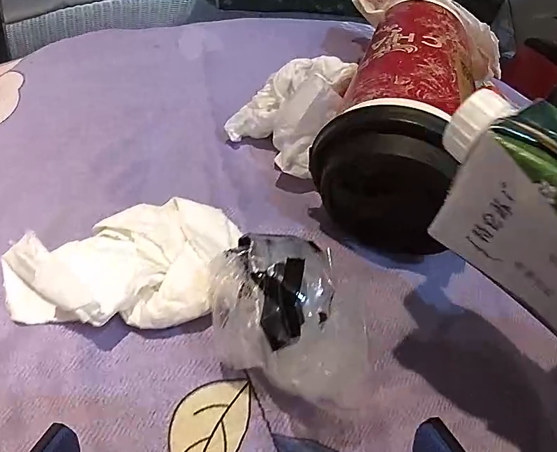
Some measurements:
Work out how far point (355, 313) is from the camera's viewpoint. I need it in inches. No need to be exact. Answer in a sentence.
The camera is 7 inches from point (355, 313).
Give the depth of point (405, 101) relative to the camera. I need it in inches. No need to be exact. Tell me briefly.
7 inches.
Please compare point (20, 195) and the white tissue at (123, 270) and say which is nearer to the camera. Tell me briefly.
the white tissue at (123, 270)
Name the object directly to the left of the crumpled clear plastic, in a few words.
A crumpled white tissue
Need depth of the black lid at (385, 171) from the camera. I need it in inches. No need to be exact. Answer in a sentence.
I'd estimate 7 inches.
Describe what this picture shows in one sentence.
A table with a purple leaf-patterned cloth holds crumpled white tissues, a piece of clear plastic with black on it, a red patterned cup with a black lid, and a green container with a white cap and a pale label.
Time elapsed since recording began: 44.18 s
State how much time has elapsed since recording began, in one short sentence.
44.18 s have elapsed since recording began.
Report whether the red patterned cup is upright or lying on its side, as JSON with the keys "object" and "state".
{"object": "red patterned cup", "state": "lying on its side"}
